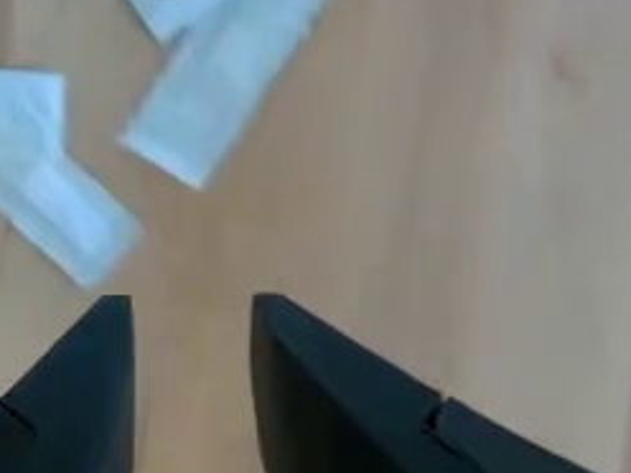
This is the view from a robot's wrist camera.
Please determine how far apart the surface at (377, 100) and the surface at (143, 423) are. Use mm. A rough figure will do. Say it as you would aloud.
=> One hundred two millimetres.
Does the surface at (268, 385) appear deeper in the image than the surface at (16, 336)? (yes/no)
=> No.
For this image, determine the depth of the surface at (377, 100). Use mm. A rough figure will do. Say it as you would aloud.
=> Two hundred twenty millimetres.
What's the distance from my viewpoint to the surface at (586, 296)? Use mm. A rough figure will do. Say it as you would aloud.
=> Two hundred forty-one millimetres.
